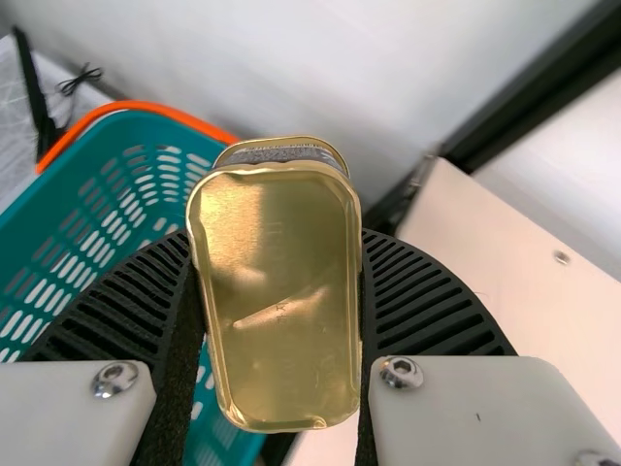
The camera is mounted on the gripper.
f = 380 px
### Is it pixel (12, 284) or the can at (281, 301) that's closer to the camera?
The can at (281, 301)

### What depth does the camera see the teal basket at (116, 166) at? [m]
Around 0.391 m

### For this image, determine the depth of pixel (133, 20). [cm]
Around 54.0 cm

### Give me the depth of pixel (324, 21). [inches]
Around 15.9 in

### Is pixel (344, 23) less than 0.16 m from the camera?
No

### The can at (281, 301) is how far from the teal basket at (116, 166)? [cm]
Around 35.1 cm

